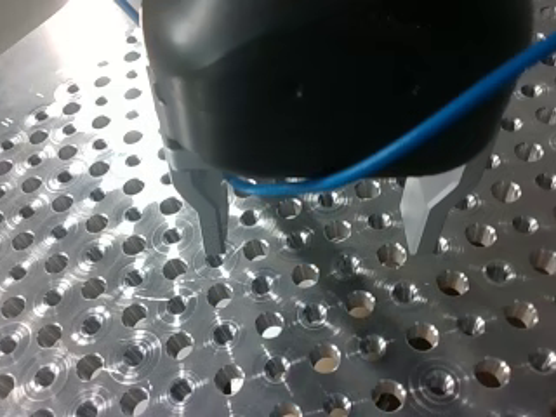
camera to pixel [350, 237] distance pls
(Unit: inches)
About 7 inches.
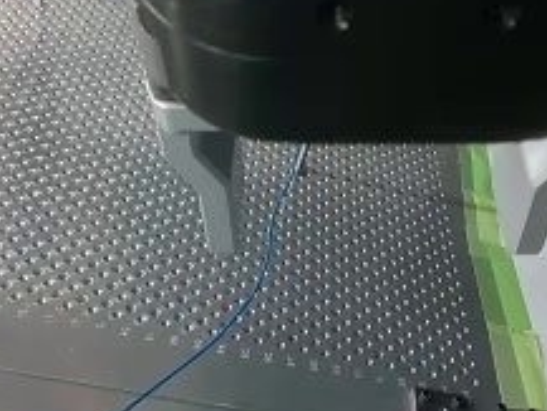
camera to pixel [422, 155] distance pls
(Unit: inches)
About 36 inches.
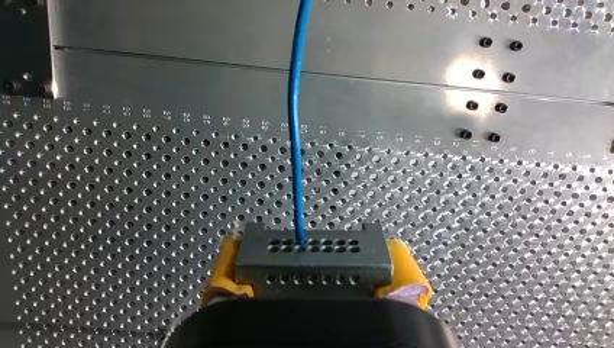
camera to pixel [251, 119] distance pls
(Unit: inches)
About 18 inches.
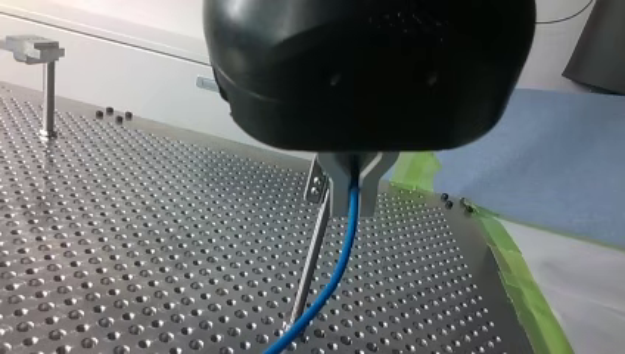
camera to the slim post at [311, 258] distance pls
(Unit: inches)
About 12 inches.
